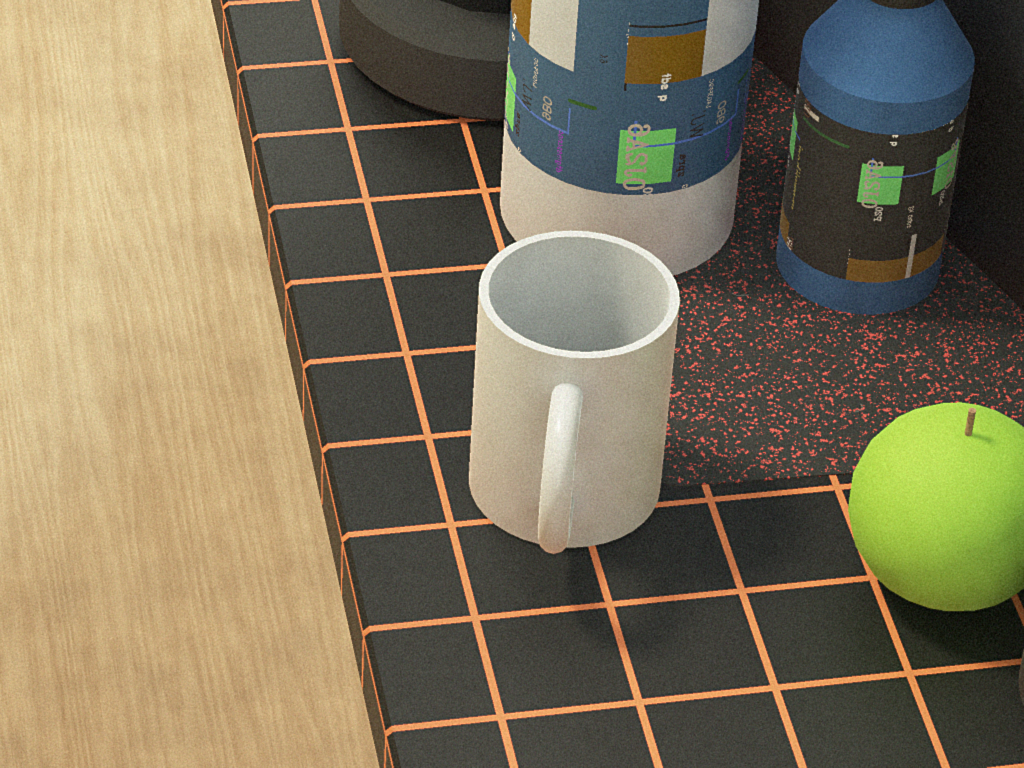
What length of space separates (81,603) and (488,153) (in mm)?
1096

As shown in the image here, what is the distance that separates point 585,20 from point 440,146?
14.3 centimetres

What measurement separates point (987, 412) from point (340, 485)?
0.220 m

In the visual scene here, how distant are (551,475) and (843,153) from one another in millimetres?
194

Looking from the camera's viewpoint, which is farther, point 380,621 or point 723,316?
point 723,316

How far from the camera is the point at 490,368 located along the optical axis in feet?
3.629

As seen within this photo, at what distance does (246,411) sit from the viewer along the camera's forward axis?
2491mm

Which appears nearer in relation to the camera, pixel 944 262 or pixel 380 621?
pixel 380 621

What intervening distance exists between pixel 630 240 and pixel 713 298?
1.48 inches

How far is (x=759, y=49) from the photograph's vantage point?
1.353 meters

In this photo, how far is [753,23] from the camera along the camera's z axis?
120.6 cm

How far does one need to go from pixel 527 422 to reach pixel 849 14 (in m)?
0.195

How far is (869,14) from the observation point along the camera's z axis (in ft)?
3.853

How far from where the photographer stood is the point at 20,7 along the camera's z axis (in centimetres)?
286.6

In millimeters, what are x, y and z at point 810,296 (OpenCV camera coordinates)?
(109, -32, 1241)

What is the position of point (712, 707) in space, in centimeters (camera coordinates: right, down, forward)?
(6.4, 10.3, 108.5)

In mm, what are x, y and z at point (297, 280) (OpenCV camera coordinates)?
(-78, -38, 1237)

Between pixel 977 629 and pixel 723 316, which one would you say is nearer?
pixel 977 629

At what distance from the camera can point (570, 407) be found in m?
1.079

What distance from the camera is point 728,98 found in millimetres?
1211

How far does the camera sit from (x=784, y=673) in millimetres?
1098
